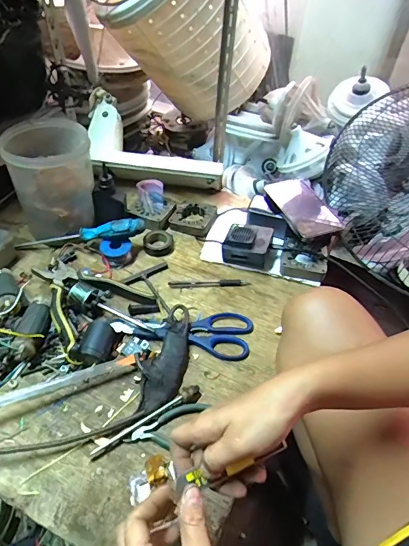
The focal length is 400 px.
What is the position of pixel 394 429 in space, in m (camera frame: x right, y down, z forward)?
(0.212, 0.174, 0.453)

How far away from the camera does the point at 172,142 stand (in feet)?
3.712

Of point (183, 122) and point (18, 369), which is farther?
point (183, 122)

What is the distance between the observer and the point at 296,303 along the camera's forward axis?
0.523 meters

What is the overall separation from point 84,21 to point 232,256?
23.10 inches

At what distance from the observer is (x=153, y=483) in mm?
424

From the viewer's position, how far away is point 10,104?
0.873m

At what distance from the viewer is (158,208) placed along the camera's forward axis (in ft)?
2.547

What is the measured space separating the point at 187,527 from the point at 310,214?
565 mm

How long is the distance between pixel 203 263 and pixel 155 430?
0.989 feet

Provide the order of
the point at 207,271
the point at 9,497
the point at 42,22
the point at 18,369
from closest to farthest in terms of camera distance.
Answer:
the point at 9,497 < the point at 18,369 < the point at 207,271 < the point at 42,22

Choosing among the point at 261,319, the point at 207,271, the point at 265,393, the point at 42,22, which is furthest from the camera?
the point at 42,22

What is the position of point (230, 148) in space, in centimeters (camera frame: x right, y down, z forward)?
(6.8, -32.4, 104.0)

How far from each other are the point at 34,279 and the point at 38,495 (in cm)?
33.2

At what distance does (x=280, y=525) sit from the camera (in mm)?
703

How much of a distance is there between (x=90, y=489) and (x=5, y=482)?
0.322ft

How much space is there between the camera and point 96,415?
0.514 m

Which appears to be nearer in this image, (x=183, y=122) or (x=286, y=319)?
(x=286, y=319)

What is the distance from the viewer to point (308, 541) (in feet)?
2.243

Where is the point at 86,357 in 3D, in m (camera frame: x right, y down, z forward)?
(-0.159, 0.113, 0.537)

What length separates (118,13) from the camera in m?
0.762

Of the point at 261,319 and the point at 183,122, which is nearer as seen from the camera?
the point at 261,319

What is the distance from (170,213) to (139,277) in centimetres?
16.8
